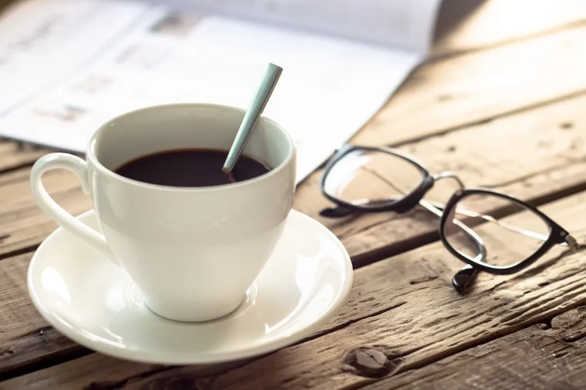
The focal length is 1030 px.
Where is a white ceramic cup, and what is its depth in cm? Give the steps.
Pixel: (180, 221)
Edge pixels: (38, 162), (276, 239)
Size in pixels = √((276 - 38)² + (239 - 162)²) = 250 px
Real size ≈ 10.7 cm
Distance = focal length × real size / size in pixels = 1030 × 10.7 / 250 = 44.1 cm
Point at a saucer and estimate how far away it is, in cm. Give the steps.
Pixel: (167, 341)
Edge pixels: (36, 306), (348, 292)
Size in pixels = √((348 - 36)² + (306 - 292)²) = 312 px
Real size ≈ 13.9 cm
Distance = focal length × real size / size in pixels = 1030 × 13.9 / 312 = 45.9 cm
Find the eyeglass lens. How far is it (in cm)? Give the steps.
Pixel: (496, 229)
Edge pixels: (447, 219), (546, 238)
Size in pixels = √((546 - 447)² + (238 - 219)²) = 101 px
Real size ≈ 5.4 cm
Distance = focal length × real size / size in pixels = 1030 × 5.4 / 101 = 55.1 cm
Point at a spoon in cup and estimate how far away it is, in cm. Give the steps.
Pixel: (251, 116)
Edge pixels: (225, 172), (276, 65)
Size in pixels = √((276 - 225)² + (172 - 65)²) = 119 px
Real size ≈ 5.4 cm
Distance = focal length × real size / size in pixels = 1030 × 5.4 / 119 = 46.7 cm
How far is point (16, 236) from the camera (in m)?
0.533
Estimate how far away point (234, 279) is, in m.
0.446
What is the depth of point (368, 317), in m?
0.477
